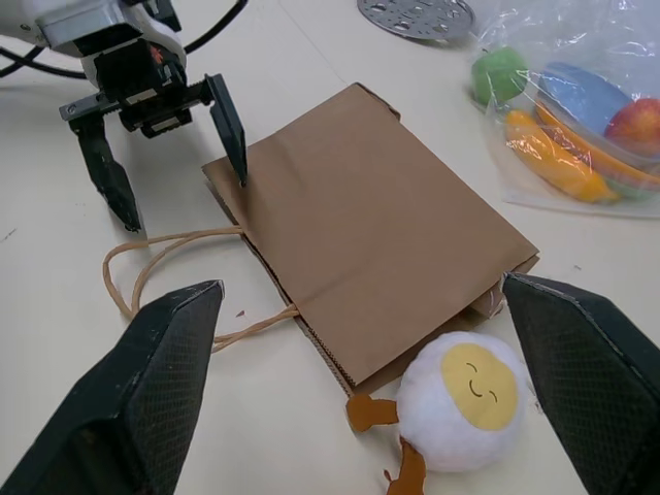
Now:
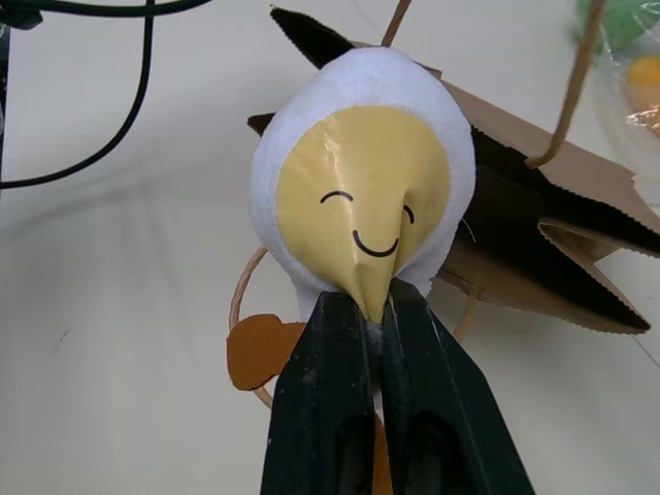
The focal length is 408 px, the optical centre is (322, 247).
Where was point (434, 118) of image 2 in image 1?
moved
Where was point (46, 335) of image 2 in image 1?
out of view
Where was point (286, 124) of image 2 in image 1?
moved
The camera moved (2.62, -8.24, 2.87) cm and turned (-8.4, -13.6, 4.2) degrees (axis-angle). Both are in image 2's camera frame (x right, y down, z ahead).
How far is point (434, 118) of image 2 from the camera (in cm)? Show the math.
Same point in image 1: it moved, so can't triangulate
Estimated depth ≈ 9.1 cm
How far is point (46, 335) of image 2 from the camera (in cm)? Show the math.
Same point in image 1: out of view, so can't triangulate
Estimated depth ≈ 26.4 cm
